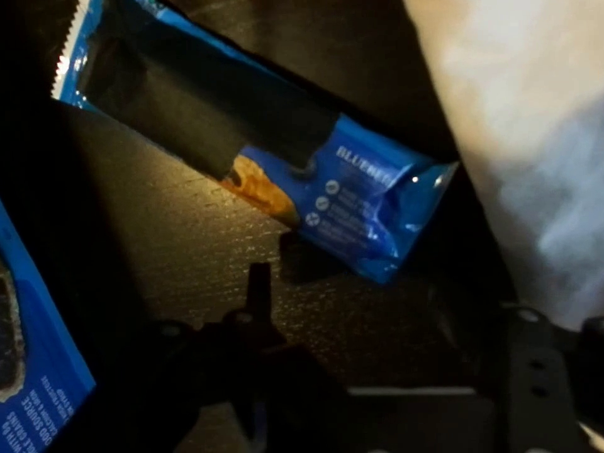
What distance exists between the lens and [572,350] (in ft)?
0.40

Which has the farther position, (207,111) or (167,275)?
(167,275)

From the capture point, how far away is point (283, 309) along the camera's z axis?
19.2 cm

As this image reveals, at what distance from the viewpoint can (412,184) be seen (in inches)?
5.66

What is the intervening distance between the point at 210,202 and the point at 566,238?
0.12 m

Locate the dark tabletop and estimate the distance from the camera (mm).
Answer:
(160,214), 184 mm

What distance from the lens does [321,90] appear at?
15.3 centimetres

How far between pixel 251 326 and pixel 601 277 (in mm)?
103

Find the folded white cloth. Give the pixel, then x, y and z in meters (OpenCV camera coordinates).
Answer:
(556,158), at (0.071, -0.019, 0.135)

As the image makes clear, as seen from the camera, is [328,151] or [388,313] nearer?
[328,151]

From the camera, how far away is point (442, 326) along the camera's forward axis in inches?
6.39

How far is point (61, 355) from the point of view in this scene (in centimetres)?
20.7

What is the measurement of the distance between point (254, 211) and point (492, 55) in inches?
3.67

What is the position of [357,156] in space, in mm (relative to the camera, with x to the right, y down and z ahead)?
(17, -21, 143)

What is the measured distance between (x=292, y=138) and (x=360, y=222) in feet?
0.11

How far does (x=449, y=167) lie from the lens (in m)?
0.14

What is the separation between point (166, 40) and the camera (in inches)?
5.65

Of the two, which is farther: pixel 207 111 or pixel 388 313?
pixel 388 313

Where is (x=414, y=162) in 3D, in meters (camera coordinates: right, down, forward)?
(0.034, -0.020, 0.143)
